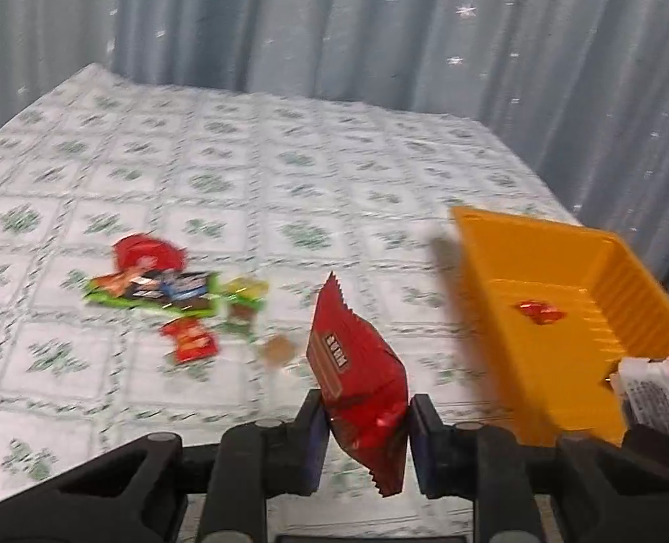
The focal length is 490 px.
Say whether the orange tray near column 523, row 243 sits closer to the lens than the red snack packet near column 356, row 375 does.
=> No
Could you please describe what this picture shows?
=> A black gripper holds a red packet above a table with a leaf-patterned white cloth, with several small wrapped snacks on the left, an orange-yellow bin on the right and a grey-blue curtain behind.
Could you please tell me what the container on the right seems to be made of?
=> Plastic
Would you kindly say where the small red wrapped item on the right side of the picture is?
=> It is in the orange-yellow bin.
